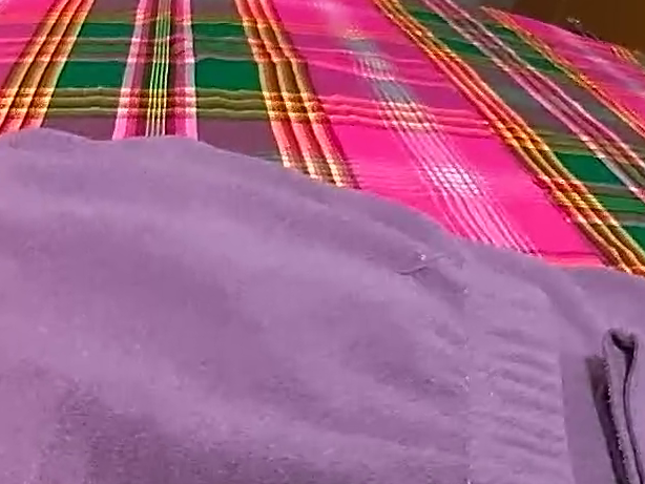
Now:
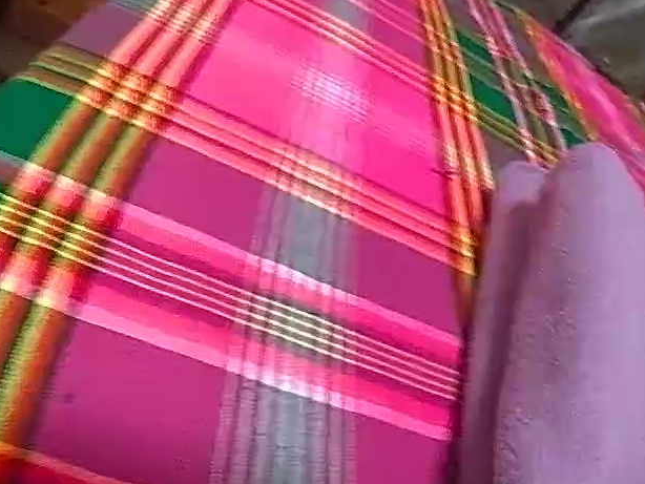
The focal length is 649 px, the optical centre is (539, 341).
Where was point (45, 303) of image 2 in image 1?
out of view
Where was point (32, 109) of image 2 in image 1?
out of view
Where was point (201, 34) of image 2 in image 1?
out of view
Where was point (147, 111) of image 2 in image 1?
out of view
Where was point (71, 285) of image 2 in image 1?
out of view
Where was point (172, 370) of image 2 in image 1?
out of view
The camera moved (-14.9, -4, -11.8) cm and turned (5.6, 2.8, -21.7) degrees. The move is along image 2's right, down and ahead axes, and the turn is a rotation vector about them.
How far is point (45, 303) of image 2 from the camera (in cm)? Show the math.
Match in image 1: out of view, so can't triangulate
Estimated depth ~ 11.1 cm
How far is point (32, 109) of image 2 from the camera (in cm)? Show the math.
Match in image 1: out of view, so can't triangulate
Estimated depth ~ 13.3 cm
